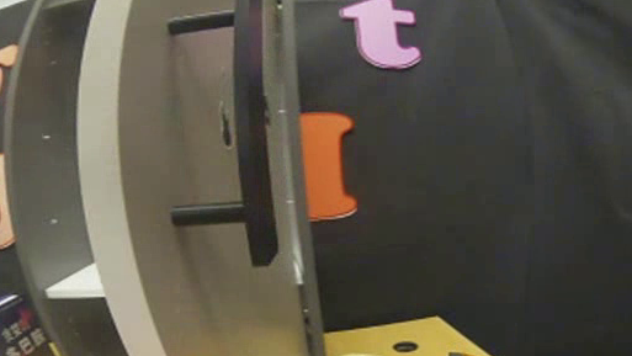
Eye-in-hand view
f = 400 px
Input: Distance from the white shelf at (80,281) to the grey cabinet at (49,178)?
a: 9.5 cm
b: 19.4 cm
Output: b
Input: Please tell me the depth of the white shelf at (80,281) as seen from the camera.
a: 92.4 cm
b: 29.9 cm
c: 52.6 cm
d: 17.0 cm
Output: c
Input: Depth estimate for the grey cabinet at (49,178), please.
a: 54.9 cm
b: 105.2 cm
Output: a
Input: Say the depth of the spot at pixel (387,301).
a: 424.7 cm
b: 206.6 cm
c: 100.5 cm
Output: c
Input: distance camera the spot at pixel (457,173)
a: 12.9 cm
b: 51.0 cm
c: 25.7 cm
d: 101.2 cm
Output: d
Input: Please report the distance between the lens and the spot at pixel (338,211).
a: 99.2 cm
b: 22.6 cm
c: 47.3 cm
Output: a
